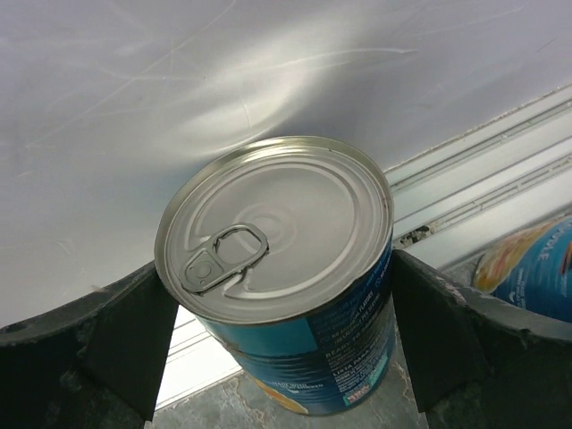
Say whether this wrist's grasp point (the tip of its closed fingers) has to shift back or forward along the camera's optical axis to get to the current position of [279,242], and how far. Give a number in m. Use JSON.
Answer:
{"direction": "back", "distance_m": 0.037}

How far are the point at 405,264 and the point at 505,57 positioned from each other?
134 millimetres

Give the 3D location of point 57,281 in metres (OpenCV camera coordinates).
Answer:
(-0.123, 0.036, 0.181)

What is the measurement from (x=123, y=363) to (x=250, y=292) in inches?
1.63

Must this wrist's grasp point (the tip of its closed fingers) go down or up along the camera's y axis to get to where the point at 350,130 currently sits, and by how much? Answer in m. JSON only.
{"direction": "up", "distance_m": 0.061}

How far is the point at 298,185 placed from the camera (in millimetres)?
126

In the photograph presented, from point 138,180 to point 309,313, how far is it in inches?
3.45

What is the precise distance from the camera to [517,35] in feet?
0.521

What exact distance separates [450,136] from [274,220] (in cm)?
18.6

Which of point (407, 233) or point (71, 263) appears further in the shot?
point (407, 233)

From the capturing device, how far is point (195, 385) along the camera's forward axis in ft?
0.673

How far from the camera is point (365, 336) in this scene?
12.0 cm

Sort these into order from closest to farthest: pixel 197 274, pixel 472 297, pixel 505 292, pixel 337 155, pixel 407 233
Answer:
pixel 472 297
pixel 197 274
pixel 337 155
pixel 505 292
pixel 407 233

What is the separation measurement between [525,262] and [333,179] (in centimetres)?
10.0

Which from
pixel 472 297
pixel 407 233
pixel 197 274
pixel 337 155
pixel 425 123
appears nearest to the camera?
pixel 472 297

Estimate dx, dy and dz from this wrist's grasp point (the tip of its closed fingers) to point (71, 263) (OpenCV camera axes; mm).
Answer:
(-106, 5, 21)

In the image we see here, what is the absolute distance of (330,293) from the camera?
96 millimetres

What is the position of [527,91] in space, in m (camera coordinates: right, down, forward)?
(0.162, -0.084, 0.236)

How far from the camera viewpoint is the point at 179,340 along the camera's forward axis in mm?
100

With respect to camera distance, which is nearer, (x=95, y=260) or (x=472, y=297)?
(x=472, y=297)

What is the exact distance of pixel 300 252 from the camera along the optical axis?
0.357 ft

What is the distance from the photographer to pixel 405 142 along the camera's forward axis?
0.222 meters

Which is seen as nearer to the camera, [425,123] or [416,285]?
[416,285]

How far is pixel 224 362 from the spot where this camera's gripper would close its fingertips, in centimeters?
9.8

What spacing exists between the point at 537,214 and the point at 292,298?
0.636ft

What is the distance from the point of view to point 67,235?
14.9 cm

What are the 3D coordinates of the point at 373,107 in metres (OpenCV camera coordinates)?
(0.038, -0.050, 0.164)
